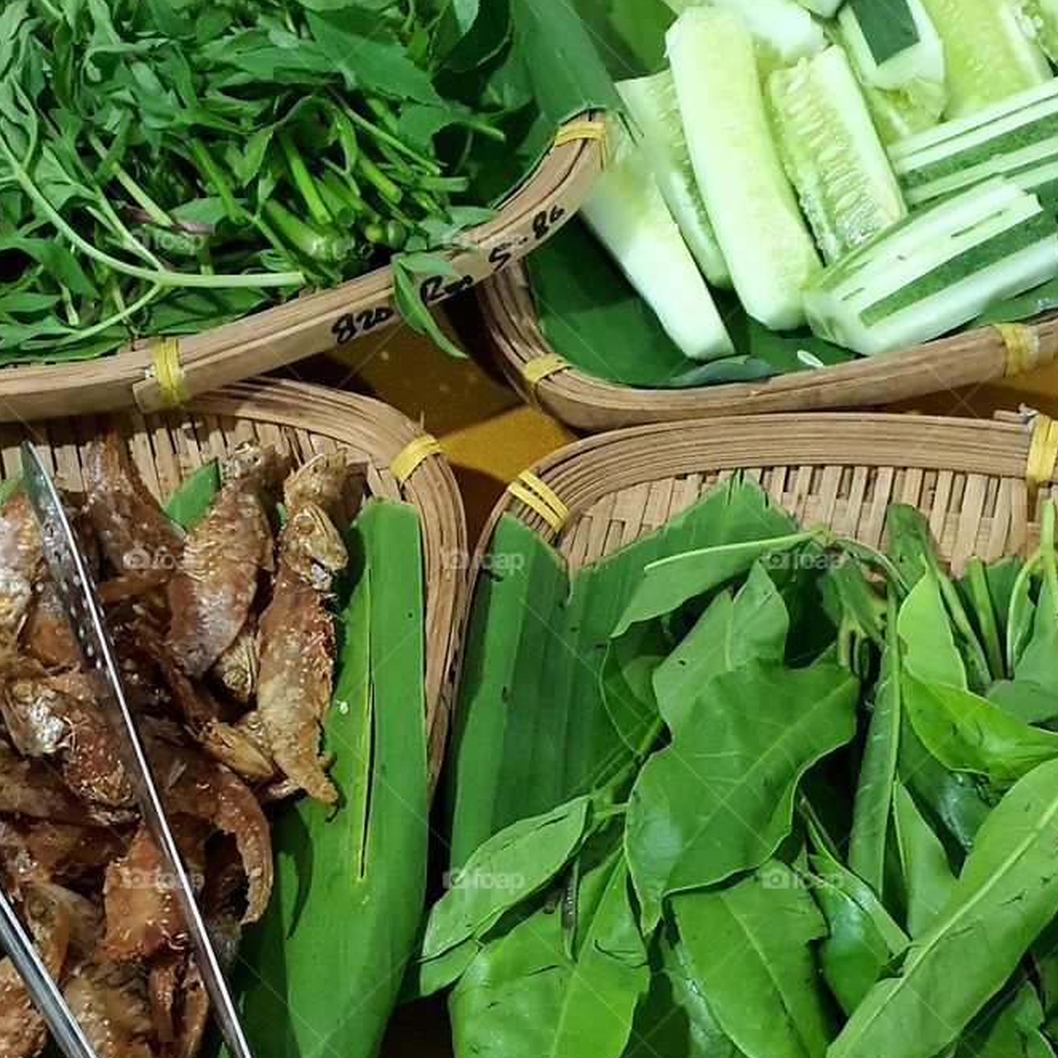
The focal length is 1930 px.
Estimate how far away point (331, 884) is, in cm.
52.1
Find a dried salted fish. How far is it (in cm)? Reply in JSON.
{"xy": [221, 564], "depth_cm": 54.0}
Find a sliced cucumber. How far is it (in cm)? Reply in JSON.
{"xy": [740, 165], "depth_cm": 62.2}
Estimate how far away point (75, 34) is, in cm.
55.8
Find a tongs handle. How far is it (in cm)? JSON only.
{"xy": [151, 815], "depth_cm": 47.5}
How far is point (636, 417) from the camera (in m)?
0.589
